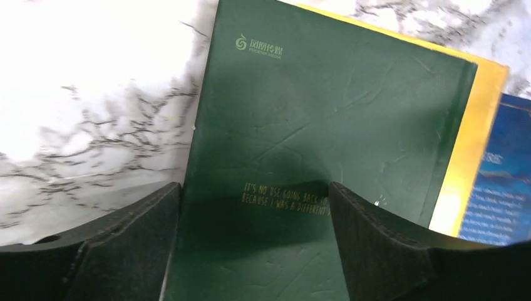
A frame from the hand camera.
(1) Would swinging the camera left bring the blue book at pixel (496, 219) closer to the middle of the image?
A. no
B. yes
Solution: A
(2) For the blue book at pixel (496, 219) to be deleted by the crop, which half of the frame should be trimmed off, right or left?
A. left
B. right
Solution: B
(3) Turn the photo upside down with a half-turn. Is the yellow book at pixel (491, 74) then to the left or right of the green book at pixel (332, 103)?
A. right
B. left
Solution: B
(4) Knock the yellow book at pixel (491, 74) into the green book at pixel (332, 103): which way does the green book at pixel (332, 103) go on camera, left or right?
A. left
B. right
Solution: A
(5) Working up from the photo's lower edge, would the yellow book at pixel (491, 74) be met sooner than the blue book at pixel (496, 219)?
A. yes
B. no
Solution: B
